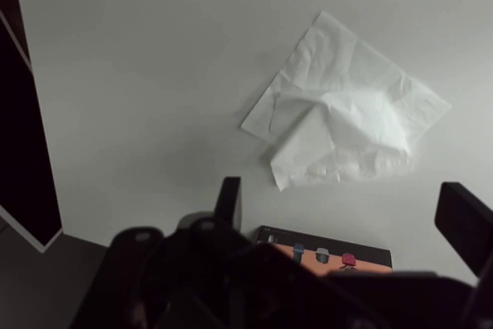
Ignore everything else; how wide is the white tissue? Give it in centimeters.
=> About 23.2 cm across.
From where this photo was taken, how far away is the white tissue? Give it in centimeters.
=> The camera is 48.3 cm from the white tissue.
